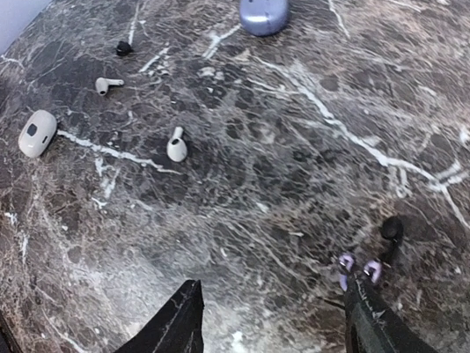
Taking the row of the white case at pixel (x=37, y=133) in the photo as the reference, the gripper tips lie below it.
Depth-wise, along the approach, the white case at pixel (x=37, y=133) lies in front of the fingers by 6.5 in.
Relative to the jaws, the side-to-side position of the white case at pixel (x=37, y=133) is 9.7 in left.
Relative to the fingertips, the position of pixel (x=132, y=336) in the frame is lower.
